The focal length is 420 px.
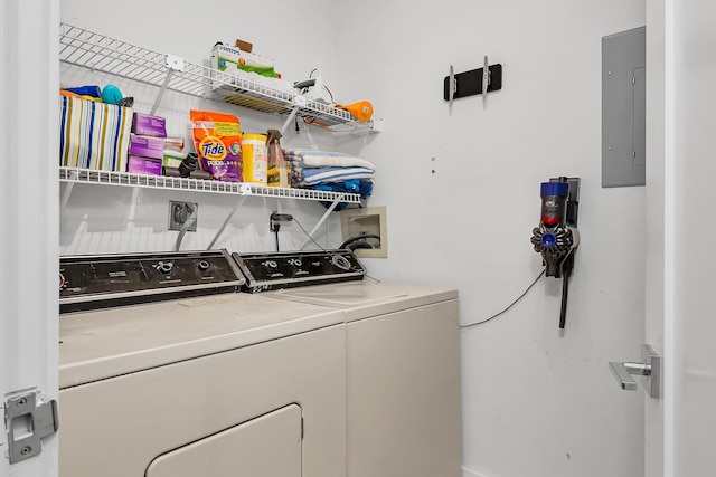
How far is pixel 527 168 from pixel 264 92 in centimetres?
112

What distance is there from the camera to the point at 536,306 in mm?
1683

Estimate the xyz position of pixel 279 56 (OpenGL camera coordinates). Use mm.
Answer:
(-394, 911, -2088)

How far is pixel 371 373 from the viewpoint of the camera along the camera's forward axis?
53.2 inches

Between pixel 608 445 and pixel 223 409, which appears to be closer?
pixel 223 409

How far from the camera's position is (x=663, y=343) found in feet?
2.46

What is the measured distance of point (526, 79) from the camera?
170 cm

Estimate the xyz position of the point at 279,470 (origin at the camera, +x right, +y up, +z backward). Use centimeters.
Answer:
(-20, -59, -105)

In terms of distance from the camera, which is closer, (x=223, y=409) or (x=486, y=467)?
(x=223, y=409)

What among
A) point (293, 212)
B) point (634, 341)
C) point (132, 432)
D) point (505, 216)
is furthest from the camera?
point (293, 212)

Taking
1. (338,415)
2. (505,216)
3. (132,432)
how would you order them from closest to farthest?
(132,432), (338,415), (505,216)

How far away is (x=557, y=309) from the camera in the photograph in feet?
5.35

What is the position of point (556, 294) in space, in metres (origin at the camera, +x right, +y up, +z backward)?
(0.78, -0.22, -1.63)

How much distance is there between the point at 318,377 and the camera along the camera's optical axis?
1.17 meters

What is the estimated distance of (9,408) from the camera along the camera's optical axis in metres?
0.49

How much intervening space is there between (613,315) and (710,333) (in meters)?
1.04

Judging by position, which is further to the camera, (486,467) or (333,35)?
(333,35)

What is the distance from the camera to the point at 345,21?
233cm

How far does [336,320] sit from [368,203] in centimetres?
109

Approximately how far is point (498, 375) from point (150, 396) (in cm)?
142

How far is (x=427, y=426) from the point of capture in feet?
5.26

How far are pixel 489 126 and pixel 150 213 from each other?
4.76 feet

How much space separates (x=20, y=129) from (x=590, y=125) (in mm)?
1677
